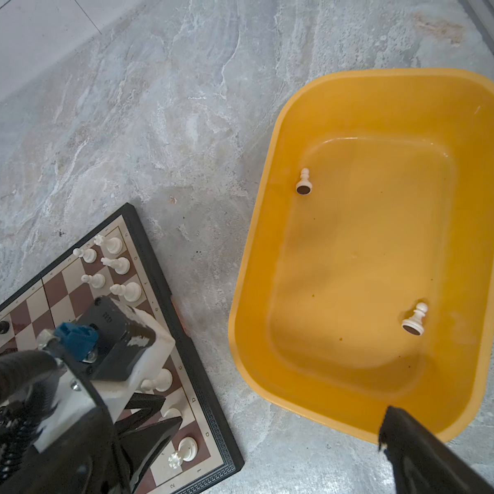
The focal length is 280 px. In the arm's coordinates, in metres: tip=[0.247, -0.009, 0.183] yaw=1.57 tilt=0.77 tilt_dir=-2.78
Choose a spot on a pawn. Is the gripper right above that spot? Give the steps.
Pawn: pixel (95, 280)
Going straight down, the gripper lands at: (301, 370)
Gap right in the picture ≈ -0.228 m
Gap up in the picture ≈ 0.089 m
Picture right, in the arm's axes = (cos(yaw), sin(yaw)) = (cos(1.57), sin(1.57)) = (0.001, 1.000)
Picture up, in the arm's axes = (-sin(yaw), cos(yaw)) = (-1.000, 0.001)
Move = gap right × picture right + gap up × picture up = -0.228 × (0.001, 1.000) + 0.089 × (-1.000, 0.001) = (-0.089, -0.228) m
New position = tip + move = (0.247, -0.009) + (-0.089, -0.228) = (0.158, -0.237) m
Length of the move = √((-0.089)² + (-0.228)²) = 0.245 m
Lined up (within 0.02 m)? 0.245 ≥ 0.02, so no
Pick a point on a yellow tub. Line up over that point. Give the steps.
Yellow tub: pixel (405, 139)
Going straight down, the gripper lands at: (301, 370)
Gap right in the picture ≈ 0.108 m
Gap up in the picture ≈ 0.195 m
Picture right, in the arm's axes = (cos(yaw), sin(yaw)) = (cos(1.57), sin(1.57)) = (0.001, 1.000)
Picture up, in the arm's axes = (-sin(yaw), cos(yaw)) = (-1.000, 0.001)
Move = gap right × picture right + gap up × picture up = 0.108 × (0.001, 1.000) + 0.195 × (-1.000, 0.001) = (-0.195, 0.108) m
New position = tip + move = (0.247, -0.009) + (-0.195, 0.108) = (0.052, 0.099) m
Length of the move = √((-0.195)² + 0.108²) = 0.223 m
Already lined up (within 0.02 m)? 0.223 ≥ 0.02, so no
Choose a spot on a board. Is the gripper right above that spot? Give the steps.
Board: pixel (54, 299)
Going straight down, the gripper lands at: (301, 370)
Gap right in the picture ≈ -0.295 m
Gap up in the picture ≈ 0.073 m
Picture right, in the arm's axes = (cos(yaw), sin(yaw)) = (cos(1.57), sin(1.57)) = (0.001, 1.000)
Picture up, in the arm's axes = (-sin(yaw), cos(yaw)) = (-1.000, 0.001)
Move = gap right × picture right + gap up × picture up = -0.295 × (0.001, 1.000) + 0.073 × (-1.000, 0.001) = (-0.073, -0.295) m
New position = tip + move = (0.247, -0.009) + (-0.073, -0.295) = (0.174, -0.304) m
Length of the move = √((-0.073)² + (-0.295)²) = 0.304 m
Lined up (within 0.02 m)? 0.304 ≥ 0.02, so no
